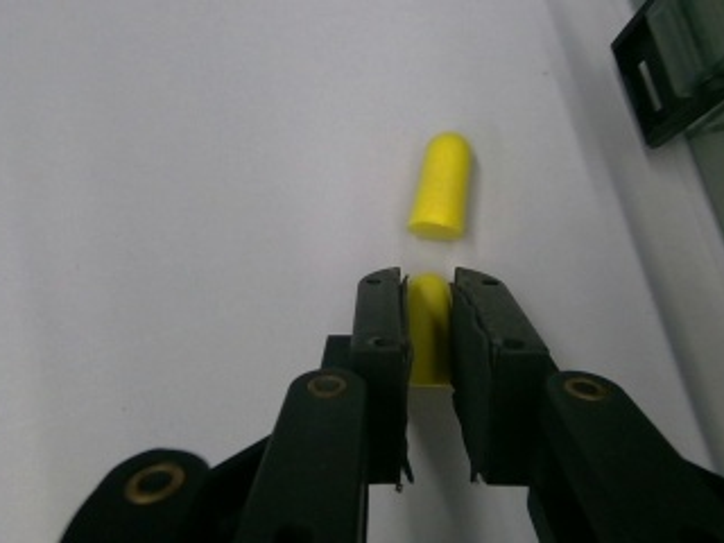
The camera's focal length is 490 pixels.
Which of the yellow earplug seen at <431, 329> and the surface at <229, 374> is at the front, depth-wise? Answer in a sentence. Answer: Comparing the yellow earplug seen at <431, 329> with the surface at <229, 374>, the nearer to the camera is the yellow earplug seen at <431, 329>.
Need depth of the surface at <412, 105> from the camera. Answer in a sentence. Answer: The surface at <412, 105> lies at roughly 12.4 cm from the camera.
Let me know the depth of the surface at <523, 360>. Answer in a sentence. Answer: Along the camera's viewing axis, the surface at <523, 360> is 6.7 cm out.
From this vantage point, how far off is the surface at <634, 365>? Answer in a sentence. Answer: Seen from the camera, the surface at <634, 365> lies at a depth of 10.7 cm.
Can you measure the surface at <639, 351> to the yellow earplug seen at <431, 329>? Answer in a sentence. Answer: From the surface at <639, 351> to the yellow earplug seen at <431, 329> it is 5.2 cm.
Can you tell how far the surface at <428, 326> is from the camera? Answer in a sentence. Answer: From the viewpoint of this photo, the surface at <428, 326> is 9.2 cm away.
